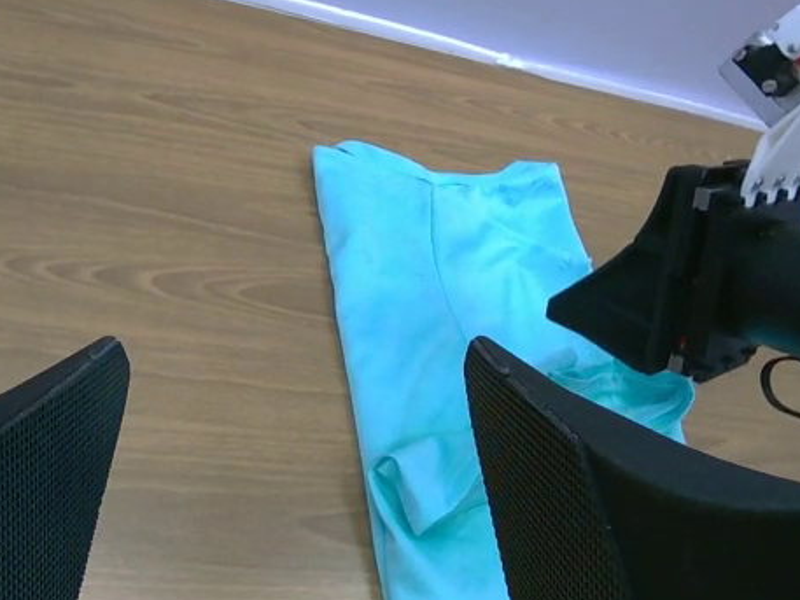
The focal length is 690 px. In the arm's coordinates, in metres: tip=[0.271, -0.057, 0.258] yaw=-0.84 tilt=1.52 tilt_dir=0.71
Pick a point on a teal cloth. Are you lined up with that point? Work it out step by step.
Teal cloth: pixel (443, 259)
Going straight down, the gripper lands at: (171, 591)
Gap right in the image ≈ 0.164 m
Gap up in the image ≈ 0.226 m
Image right, in the arm's axes = (cos(yaw), sin(yaw)) = (cos(-0.84), sin(-0.84)) = (0.667, -0.745)
Image up, in the arm's axes = (-sin(yaw), cos(yaw)) = (0.745, 0.667)
Move = gap right × image right + gap up × image up = 0.164 × (0.667, -0.745) + 0.226 × (0.745, 0.667) = (0.278, 0.029) m
Goal = tip + move = (0.271, -0.057) + (0.278, 0.029) = (0.549, -0.028) m
Distance to move = √(0.278² + 0.029²) = 0.280 m
Lined up (within 0.02 m)? 0.280 ≥ 0.02, so no
